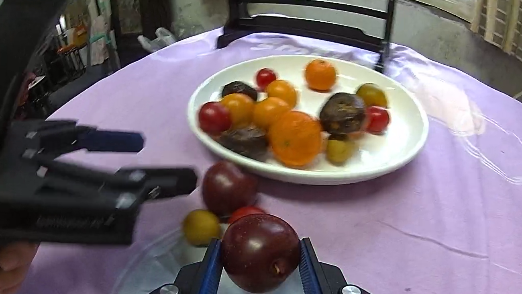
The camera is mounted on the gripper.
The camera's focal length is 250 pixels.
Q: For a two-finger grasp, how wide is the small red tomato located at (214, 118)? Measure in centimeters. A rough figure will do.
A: It measures about 3 centimeters.
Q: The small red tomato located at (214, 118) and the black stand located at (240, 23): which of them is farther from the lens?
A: The black stand is more distant.
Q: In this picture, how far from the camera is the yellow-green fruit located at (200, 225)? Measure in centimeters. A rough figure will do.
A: Somewhere near 16 centimeters.
